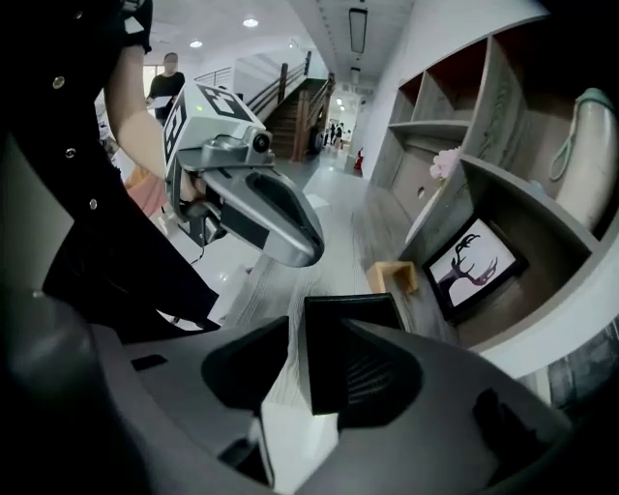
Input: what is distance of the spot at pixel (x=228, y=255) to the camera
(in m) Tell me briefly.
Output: In this image, the depth of the spot at pixel (x=228, y=255) is roughly 1.169 metres.
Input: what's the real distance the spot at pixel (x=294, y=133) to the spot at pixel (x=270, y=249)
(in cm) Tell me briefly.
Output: Straight-line distance, the spot at pixel (x=294, y=133) to the spot at pixel (x=270, y=249): 316.5 centimetres.
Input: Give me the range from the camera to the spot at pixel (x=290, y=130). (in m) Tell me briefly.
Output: The z-distance from the camera to the spot at pixel (x=290, y=130) is 2.351 metres.
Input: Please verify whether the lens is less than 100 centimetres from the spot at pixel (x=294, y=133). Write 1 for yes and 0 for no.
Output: 0
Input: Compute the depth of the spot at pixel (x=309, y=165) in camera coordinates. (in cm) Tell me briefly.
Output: Looking through the camera, the spot at pixel (x=309, y=165) is about 261.3 centimetres away.
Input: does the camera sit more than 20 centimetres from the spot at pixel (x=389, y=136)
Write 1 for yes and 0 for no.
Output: 1
